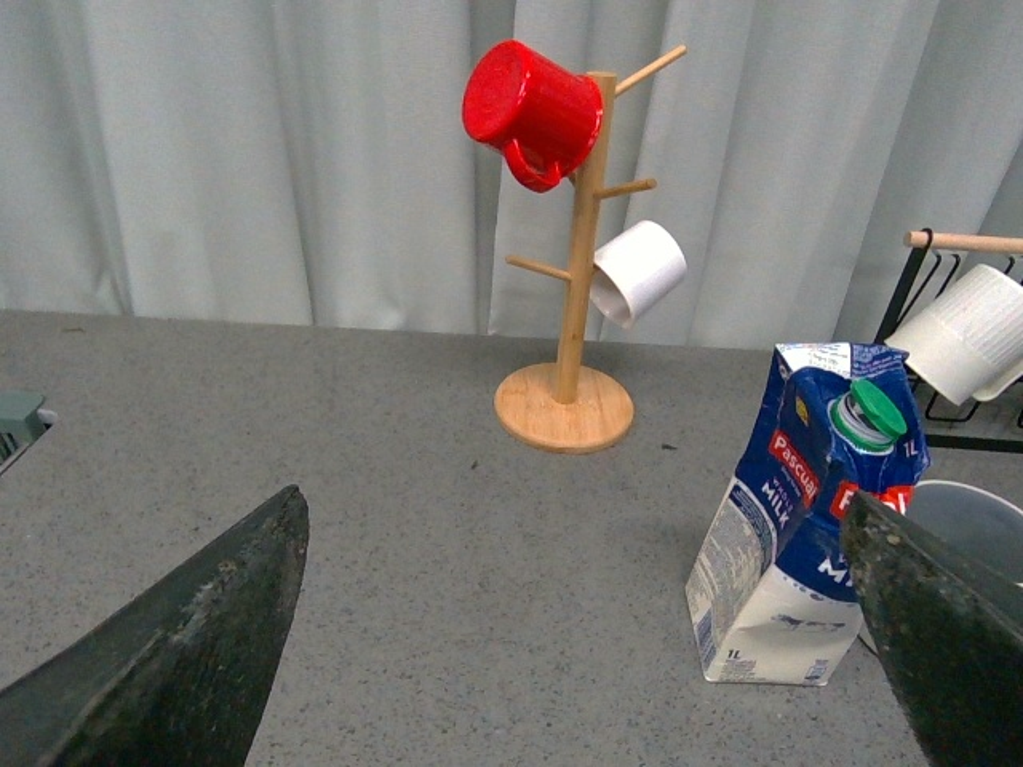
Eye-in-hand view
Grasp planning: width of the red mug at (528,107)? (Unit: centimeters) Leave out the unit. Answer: 9.2
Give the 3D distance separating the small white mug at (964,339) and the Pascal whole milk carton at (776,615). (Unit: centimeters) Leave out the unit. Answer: 34.0
